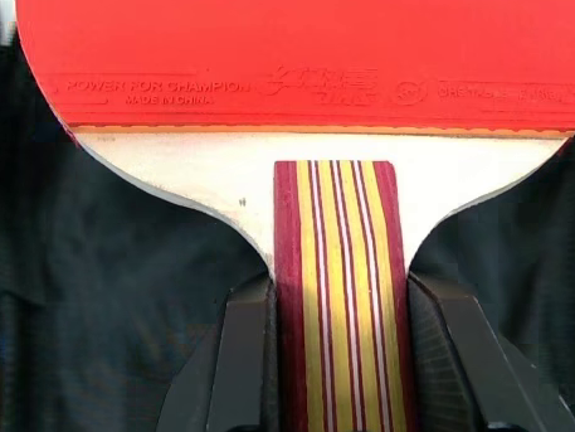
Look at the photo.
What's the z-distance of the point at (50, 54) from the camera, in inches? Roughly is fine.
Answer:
4 inches
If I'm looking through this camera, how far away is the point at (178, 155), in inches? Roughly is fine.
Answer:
4 inches
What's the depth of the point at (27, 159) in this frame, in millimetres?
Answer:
132 millimetres
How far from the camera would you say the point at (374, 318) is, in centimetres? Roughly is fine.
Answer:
8 centimetres
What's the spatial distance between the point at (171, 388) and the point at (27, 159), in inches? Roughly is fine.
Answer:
4 inches
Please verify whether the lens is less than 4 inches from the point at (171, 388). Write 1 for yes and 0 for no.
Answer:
1
